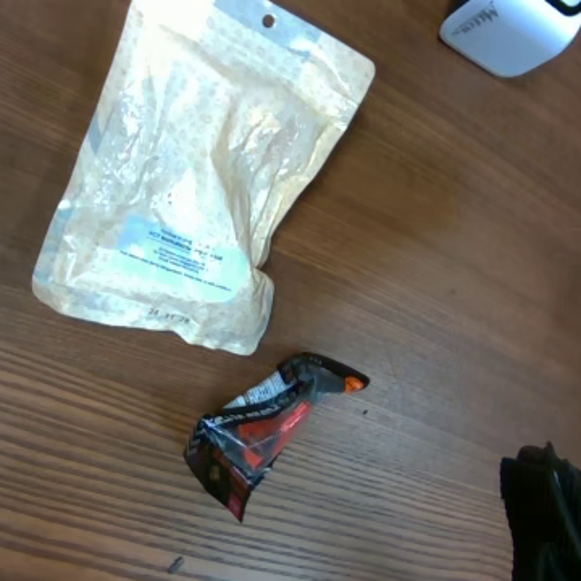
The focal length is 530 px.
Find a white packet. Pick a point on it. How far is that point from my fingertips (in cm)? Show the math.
Where the fingertips would meet: pixel (243, 477), depth ≈ 9.5 cm
White packet: pixel (234, 87), depth ≈ 32.4 cm
Forward = object depth - fingertip depth = 32.4 - 9.5 = 22.9 cm
Right of the fingertips ≈ -0.8 cm
Down from the fingertips ≈ -16.0 cm
Total distance = √(forward² + right² + down²) = √(22.9² + (-0.8)² + (-16.0)²) = 27.9 cm
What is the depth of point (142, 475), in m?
0.342
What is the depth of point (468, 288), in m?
0.439
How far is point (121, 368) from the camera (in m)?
0.333
